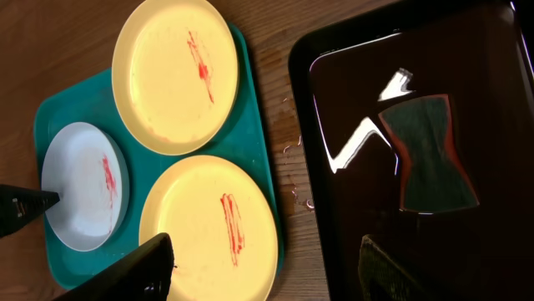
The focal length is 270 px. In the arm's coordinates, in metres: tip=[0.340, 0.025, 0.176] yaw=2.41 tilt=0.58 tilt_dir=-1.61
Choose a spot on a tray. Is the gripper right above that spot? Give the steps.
Tray: pixel (84, 104)
Going straight down, the gripper lands at: (337, 186)
Error right in the image ≈ -0.388 m
Error up in the image ≈ 0.106 m
Image right, in the arm's axes = (cos(yaw), sin(yaw)) = (cos(2.41), sin(2.41)) = (-0.744, 0.668)
Image up, in the arm's axes = (-sin(yaw), cos(yaw)) = (-0.668, -0.744)
Move = error right × image right + error up × image up = -0.388 × (-0.744, 0.668) + 0.106 × (-0.668, -0.744) = (0.218, -0.338) m
Target = tip + move = (0.340, 0.025) + (0.218, -0.338) = (0.558, -0.313) m
Length of the move = √(0.218² + (-0.338)²) = 0.402 m
Lined up (within 0.02 m)? 0.402 ≥ 0.02, so no
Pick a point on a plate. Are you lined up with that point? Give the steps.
Plate: pixel (206, 206)
Going straight down, the gripper lands at: (337, 186)
Error right in the image ≈ -0.148 m
Error up in the image ≈ -0.031 m
Image right, in the arm's axes = (cos(yaw), sin(yaw)) = (cos(2.41), sin(2.41)) = (-0.744, 0.668)
Image up, in the arm's axes = (-sin(yaw), cos(yaw)) = (-0.668, -0.744)
Move = error right × image right + error up × image up = -0.148 × (-0.744, 0.668) + (-0.031) × (-0.668, -0.744) = (0.131, -0.076) m
Target = tip + move = (0.340, 0.025) + (0.131, -0.076) = (0.471, -0.051) m
Length of the move = √(0.131² + (-0.076)²) = 0.151 m
Lined up (within 0.02 m)? 0.151 ≥ 0.02, so no
